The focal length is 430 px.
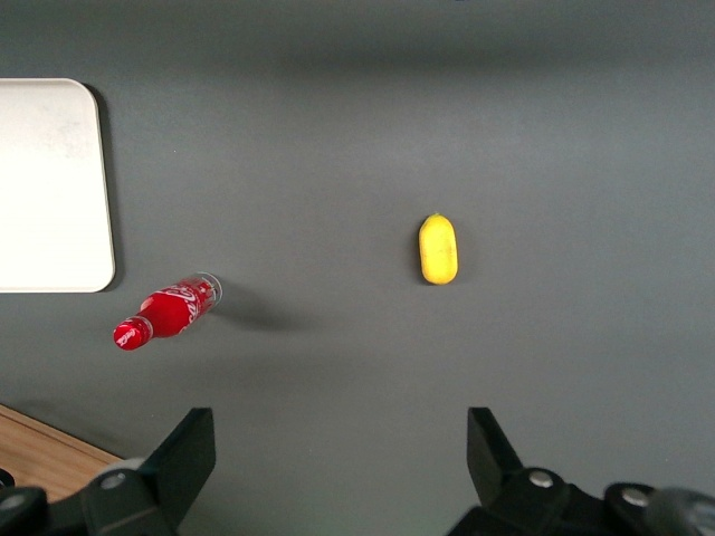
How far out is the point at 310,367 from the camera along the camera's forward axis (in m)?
0.59

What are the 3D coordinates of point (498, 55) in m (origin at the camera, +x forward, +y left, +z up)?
(0.525, -0.167, 0.262)

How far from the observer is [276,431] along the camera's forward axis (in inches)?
24.08

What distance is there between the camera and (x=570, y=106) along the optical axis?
1.756 ft

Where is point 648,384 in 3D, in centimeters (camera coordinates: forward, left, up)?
(60.1, -40.3, -16.4)

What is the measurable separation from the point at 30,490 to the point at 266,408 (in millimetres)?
535

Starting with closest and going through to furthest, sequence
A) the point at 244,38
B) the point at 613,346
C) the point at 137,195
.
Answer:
the point at 244,38 → the point at 137,195 → the point at 613,346

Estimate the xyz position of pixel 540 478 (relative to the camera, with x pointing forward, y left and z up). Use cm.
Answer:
(9.4, -3.9, -4.6)

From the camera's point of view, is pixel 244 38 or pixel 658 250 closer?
pixel 244 38

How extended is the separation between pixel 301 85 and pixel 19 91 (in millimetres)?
350

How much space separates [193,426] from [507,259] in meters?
0.51

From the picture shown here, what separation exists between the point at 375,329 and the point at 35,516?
50.4 cm

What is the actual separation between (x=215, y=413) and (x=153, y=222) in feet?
0.91

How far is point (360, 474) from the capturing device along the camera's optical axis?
0.62m

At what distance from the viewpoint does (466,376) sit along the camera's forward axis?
598 mm

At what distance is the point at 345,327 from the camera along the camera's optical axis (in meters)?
0.58

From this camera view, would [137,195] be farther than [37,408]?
No

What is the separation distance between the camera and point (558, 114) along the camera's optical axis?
53.7 cm

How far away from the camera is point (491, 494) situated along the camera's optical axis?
0.359ft

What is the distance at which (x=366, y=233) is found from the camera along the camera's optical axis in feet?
1.85

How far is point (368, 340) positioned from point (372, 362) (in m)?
0.03

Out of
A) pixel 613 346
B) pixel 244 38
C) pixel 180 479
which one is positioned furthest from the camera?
pixel 613 346

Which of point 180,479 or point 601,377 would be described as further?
point 601,377
